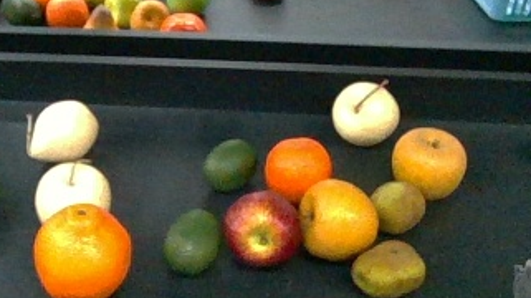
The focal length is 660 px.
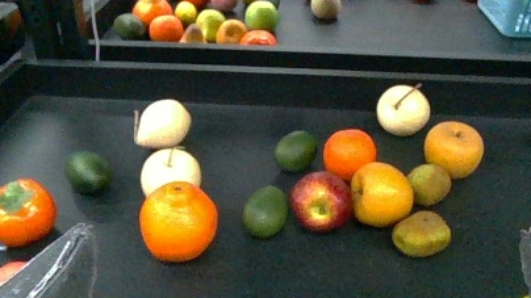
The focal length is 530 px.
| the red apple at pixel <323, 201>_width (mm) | 81 |
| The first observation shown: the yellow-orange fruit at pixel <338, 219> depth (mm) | 704 |
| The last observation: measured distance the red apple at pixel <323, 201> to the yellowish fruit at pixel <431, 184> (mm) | 168 |
